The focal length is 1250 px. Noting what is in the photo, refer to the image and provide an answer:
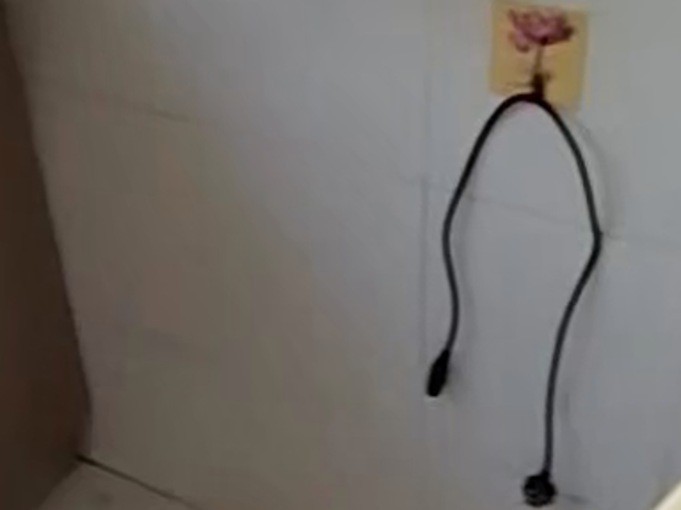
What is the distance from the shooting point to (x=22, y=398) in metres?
1.48

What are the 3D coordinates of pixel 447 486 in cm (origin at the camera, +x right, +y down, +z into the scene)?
(10.7, 23.4, 128.3)

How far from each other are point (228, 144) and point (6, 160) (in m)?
0.30

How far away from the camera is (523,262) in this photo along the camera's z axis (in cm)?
111.4

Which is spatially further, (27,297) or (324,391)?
(27,297)

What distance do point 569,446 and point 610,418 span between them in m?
0.06

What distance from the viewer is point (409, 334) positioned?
1209mm

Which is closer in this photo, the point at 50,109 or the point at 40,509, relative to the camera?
the point at 50,109

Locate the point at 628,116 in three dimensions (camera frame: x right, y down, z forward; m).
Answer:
(0.221, -0.107, 0.992)

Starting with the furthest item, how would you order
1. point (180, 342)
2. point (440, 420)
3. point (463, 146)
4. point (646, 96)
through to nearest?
point (180, 342) > point (440, 420) > point (463, 146) > point (646, 96)

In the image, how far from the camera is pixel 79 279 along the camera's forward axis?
1431mm

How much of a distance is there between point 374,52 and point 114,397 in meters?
0.61

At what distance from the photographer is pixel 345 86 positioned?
110.2cm

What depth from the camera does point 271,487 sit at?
1.44m

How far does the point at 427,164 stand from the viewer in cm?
110.7

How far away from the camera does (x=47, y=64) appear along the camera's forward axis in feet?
4.09

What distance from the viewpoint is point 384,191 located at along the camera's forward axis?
1142 millimetres

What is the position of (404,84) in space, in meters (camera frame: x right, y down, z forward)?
(0.053, -0.144, 1.066)

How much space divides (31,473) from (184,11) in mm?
647

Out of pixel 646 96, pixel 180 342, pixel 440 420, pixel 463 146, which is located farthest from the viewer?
pixel 180 342

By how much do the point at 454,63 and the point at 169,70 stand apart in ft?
0.98

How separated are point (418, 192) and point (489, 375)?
19.0cm
